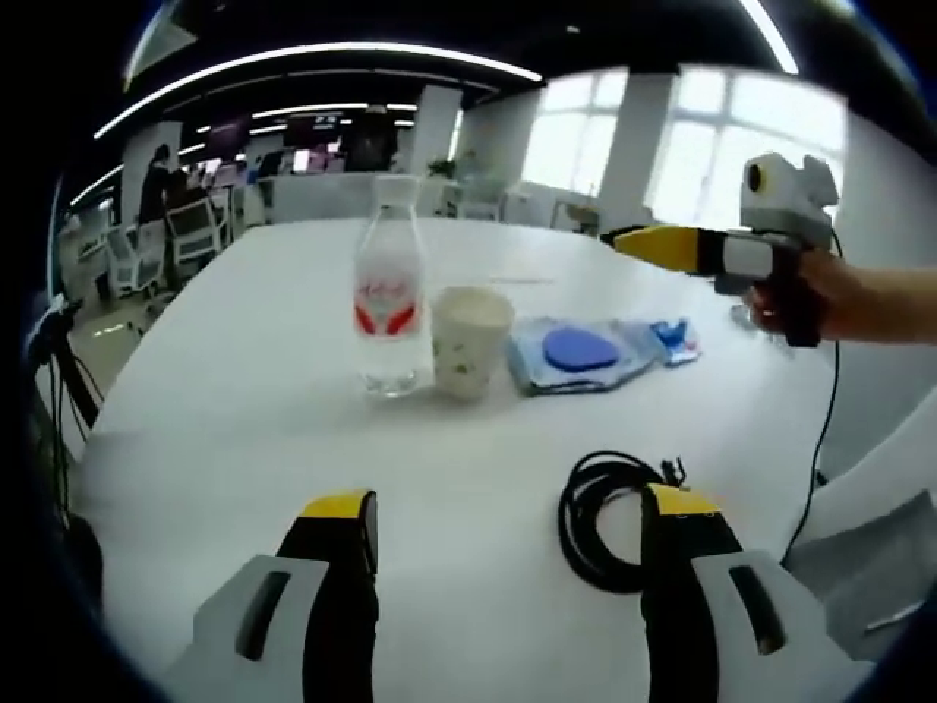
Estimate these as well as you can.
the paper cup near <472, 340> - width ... 57 millimetres
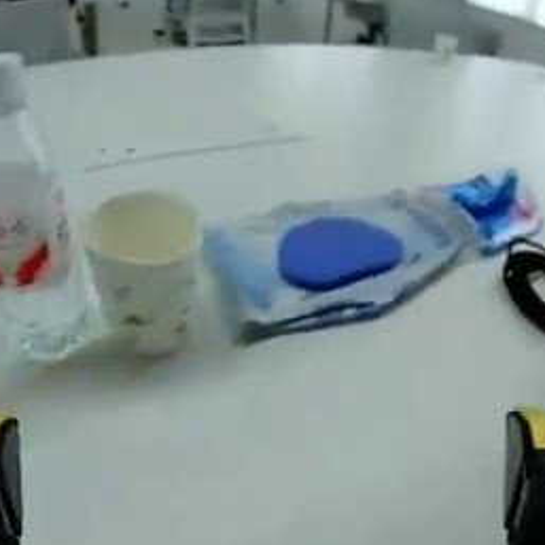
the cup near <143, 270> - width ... 55 millimetres
